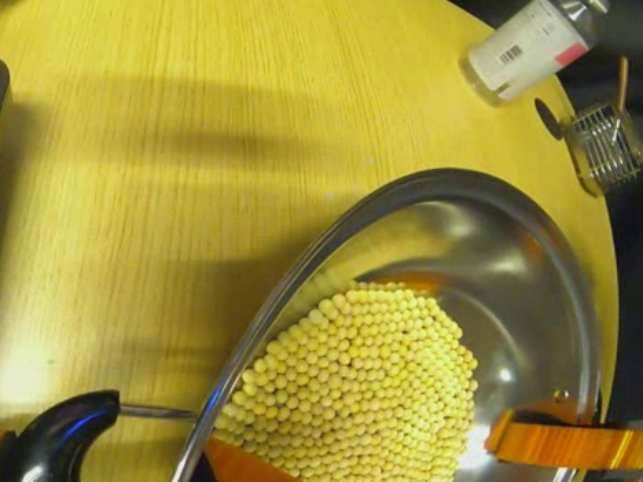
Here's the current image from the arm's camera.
### Give me the depth of the point at [280, 214].
20.9 centimeters

### Give me the depth of the point at [407, 324].
22.6 centimeters

### Give me the depth of the point at [177, 161].
18.8 centimeters

